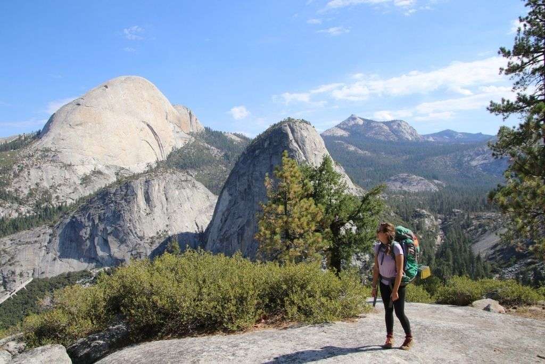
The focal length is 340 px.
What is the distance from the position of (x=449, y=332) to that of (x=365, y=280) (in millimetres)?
11761

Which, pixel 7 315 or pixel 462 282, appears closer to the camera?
pixel 462 282

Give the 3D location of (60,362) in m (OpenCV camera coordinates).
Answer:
(-5.43, 4.63, 8.76)

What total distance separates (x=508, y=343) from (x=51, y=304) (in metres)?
14.0

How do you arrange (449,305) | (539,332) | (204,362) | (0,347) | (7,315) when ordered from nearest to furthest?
1. (204,362)
2. (539,332)
3. (0,347)
4. (449,305)
5. (7,315)

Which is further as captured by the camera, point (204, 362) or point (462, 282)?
point (462, 282)

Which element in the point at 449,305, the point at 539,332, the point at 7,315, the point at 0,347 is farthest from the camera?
the point at 7,315

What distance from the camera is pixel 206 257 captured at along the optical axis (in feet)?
42.0

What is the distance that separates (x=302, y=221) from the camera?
17844mm

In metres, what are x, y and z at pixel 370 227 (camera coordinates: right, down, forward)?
(5.90, 2.75, 20.50)

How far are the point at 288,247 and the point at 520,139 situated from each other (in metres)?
11.5

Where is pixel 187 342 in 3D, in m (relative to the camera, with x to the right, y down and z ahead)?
(-2.13, 4.02, 8.55)

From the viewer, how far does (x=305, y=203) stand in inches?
722

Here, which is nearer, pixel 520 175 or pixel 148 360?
pixel 148 360

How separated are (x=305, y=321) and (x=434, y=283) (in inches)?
1814

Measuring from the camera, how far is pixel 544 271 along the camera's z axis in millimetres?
50562

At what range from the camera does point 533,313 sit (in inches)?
506

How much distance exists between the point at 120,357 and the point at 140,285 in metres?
2.53

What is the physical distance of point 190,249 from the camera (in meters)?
13.9

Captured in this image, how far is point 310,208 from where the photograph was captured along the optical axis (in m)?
18.4

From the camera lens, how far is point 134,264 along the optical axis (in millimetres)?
12438

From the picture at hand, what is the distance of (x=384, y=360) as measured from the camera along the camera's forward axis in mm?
6602

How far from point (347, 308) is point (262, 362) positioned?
157 inches
